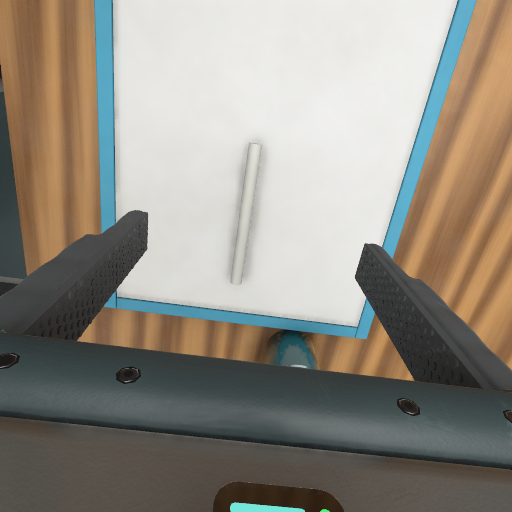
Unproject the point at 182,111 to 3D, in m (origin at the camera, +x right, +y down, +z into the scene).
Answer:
(-0.083, -0.163, 0.388)

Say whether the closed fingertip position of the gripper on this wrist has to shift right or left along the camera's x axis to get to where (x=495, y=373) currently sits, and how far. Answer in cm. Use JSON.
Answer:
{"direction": "right", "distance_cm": 7.4}

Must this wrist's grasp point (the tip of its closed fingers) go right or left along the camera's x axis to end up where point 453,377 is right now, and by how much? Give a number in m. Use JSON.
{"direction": "right", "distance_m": 0.065}

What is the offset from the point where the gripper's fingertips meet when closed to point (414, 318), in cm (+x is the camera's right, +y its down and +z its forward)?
(6.4, 3.1, -6.9)

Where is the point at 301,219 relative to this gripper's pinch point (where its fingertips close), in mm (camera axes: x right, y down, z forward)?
(58, -40, 229)

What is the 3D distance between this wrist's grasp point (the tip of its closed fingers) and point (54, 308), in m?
0.12

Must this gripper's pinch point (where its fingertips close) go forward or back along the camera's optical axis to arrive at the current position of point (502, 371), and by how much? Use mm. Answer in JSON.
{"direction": "back", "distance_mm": 101}

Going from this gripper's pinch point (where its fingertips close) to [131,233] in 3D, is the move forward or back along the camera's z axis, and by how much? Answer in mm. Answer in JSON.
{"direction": "back", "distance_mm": 35}

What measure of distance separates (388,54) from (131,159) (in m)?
0.31

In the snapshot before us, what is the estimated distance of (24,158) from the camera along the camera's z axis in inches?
16.40

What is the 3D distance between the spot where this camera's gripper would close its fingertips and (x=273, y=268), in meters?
0.26

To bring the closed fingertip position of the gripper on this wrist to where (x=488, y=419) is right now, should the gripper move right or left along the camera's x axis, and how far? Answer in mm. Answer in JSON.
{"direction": "right", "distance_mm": 50}

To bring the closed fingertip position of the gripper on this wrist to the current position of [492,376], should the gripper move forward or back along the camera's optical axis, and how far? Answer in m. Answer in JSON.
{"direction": "back", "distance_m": 0.105}

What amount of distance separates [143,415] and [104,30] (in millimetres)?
415

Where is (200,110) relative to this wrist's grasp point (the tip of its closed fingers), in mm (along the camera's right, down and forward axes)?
(-62, -158, 180)

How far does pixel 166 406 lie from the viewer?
6.4cm

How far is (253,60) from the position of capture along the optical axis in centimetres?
36.9

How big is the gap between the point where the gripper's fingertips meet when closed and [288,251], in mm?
250

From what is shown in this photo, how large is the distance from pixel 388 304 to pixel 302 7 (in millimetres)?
333

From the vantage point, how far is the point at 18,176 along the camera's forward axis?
42.5 cm
